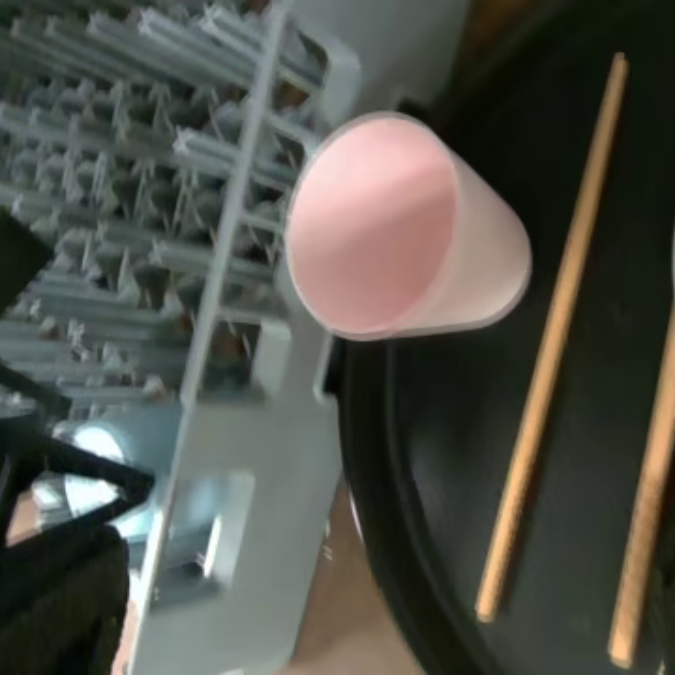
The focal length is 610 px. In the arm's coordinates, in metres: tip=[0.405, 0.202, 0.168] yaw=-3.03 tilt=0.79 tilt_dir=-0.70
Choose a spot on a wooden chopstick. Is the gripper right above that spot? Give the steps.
Wooden chopstick: at (614, 90)
Where the gripper would land: (639, 470)
Gap right in the image: about -0.003 m
Gap up in the image: about 0.152 m
Image right, in the arm's axes = (cos(yaw), sin(yaw)) = (cos(-3.03), sin(-3.03)) = (-0.994, -0.111)
Image up, in the arm's axes = (-sin(yaw), cos(yaw)) = (0.111, -0.994)
Move = gap right * image right + gap up * image up = -0.003 * (-0.994, -0.111) + 0.152 * (0.111, -0.994) = (0.020, -0.151) m
New position = tip + move = (0.405, 0.202) + (0.020, -0.151) = (0.425, 0.051) m
Length of the move = sqrt(0.020^2 + (-0.151)^2) = 0.152 m
Lined up (within 0.02 m)? 0.152 >= 0.02, so no
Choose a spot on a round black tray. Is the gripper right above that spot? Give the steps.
Round black tray: at (432, 387)
Where the gripper would land: (639, 470)
Gap right in the image: about -0.094 m
Gap up in the image: about 0.033 m
Image right, in the arm's axes = (cos(yaw), sin(yaw)) = (cos(-3.03), sin(-3.03)) = (-0.994, -0.111)
Image up, in the arm's axes = (-sin(yaw), cos(yaw)) = (0.111, -0.994)
Move = gap right * image right + gap up * image up = -0.094 * (-0.994, -0.111) + 0.033 * (0.111, -0.994) = (0.097, -0.022) m
New position = tip + move = (0.405, 0.202) + (0.097, -0.022) = (0.502, 0.180) m
Length of the move = sqrt(0.097^2 + (-0.022)^2) = 0.099 m
Lined up (within 0.02 m)? 0.099 >= 0.02, so no
